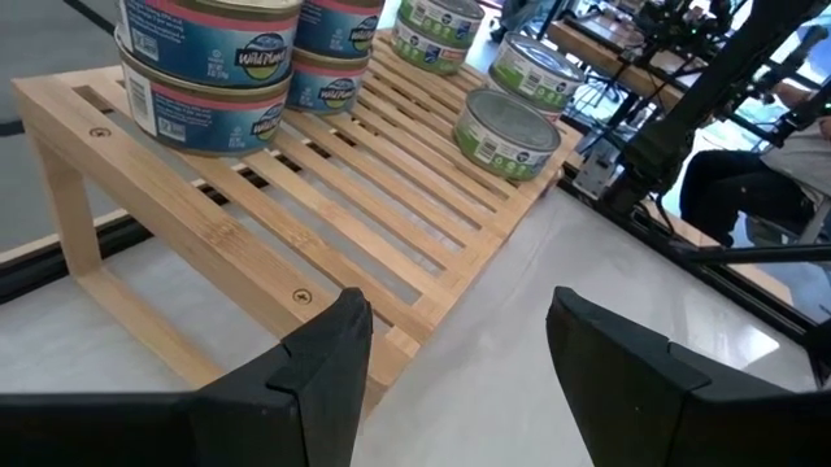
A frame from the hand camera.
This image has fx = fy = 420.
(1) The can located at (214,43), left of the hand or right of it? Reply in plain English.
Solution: Left.
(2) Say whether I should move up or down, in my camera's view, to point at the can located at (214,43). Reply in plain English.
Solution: Up, as the camera sees it.
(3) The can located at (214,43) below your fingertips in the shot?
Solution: No.
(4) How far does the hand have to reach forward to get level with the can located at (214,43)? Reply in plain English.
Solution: It's 10.8 cm.
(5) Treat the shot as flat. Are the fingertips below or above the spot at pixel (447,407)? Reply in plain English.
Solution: The fingertips appear above the spot at pixel (447,407) in the shot.
